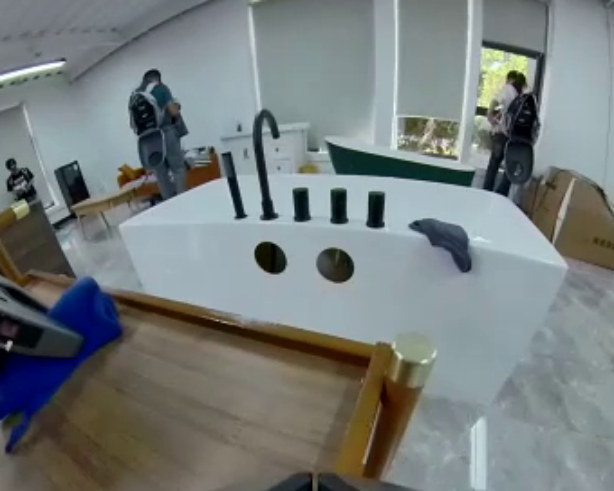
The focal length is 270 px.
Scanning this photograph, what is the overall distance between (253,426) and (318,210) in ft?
2.484

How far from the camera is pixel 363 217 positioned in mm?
773

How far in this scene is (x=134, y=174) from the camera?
4129 mm

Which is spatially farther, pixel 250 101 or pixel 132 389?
pixel 250 101

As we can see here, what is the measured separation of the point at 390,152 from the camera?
2.318m

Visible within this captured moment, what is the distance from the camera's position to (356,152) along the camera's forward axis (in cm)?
219.7

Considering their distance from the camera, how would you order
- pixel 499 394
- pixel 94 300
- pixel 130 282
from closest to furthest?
pixel 94 300
pixel 499 394
pixel 130 282

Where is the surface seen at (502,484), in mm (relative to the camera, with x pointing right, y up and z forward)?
(587, -638, 478)

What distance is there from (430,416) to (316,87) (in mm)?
3744

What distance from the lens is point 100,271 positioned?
6.838ft

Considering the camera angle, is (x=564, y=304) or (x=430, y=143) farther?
(x=430, y=143)

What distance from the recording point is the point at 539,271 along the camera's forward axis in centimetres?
55.1

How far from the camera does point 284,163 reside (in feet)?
11.255

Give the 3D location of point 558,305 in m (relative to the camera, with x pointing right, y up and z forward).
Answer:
(1.512, -0.242, 1.284)

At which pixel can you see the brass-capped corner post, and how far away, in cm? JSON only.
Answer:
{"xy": [407, 356], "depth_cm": 12.3}

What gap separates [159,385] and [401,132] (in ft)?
12.813

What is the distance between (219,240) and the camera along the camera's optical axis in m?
0.880

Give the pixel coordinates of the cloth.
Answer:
[55, 381]

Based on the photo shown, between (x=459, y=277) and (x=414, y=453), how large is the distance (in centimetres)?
53.8
